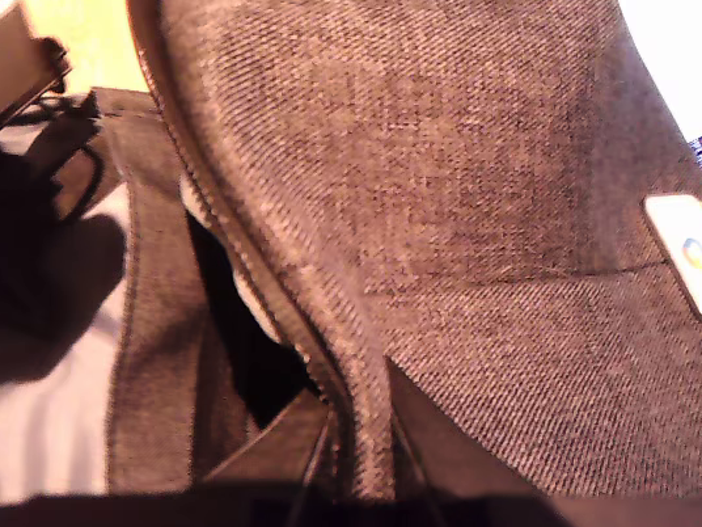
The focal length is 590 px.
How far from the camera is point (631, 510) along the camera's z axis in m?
0.056

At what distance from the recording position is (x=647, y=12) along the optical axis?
46.3cm

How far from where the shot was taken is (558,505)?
5.7cm

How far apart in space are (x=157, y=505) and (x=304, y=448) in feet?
0.116

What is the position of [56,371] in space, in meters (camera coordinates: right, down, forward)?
(-0.137, 0.050, 0.278)

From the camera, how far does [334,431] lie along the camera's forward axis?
100 millimetres

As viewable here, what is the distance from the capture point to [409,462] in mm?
89

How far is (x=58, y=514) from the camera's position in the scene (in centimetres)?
5.6

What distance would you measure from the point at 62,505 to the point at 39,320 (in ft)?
0.829

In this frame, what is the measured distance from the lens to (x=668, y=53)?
0.455 metres

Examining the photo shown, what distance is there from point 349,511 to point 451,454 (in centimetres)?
2.1

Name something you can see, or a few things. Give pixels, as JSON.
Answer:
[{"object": "backpack", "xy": [474, 168]}]

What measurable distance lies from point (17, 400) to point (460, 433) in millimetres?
245

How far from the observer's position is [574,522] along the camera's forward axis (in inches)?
2.15

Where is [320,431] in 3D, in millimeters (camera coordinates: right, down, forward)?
(-5, 27, 95)
